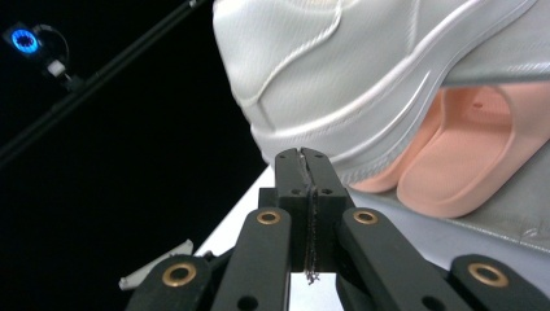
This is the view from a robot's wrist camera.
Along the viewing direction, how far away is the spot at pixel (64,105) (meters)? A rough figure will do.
0.92 meters
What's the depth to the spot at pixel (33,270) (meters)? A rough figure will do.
0.96 meters
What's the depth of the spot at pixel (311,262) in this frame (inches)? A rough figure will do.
3 inches
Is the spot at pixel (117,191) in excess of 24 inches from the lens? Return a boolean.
True
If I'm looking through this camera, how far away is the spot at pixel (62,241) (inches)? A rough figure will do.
39 inches
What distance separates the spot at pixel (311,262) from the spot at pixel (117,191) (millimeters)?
1154 millimeters
